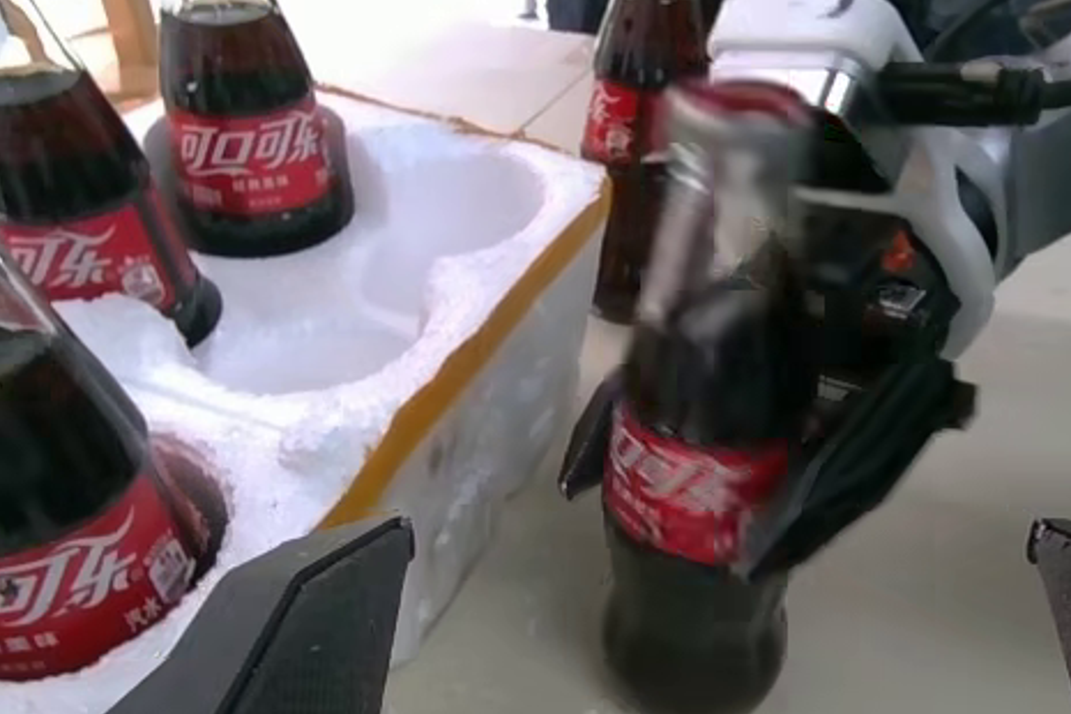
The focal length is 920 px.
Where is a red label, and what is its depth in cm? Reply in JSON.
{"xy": [689, 498], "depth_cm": 21.5}
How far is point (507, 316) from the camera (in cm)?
26.4
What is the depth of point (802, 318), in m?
0.198
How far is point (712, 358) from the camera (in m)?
0.197
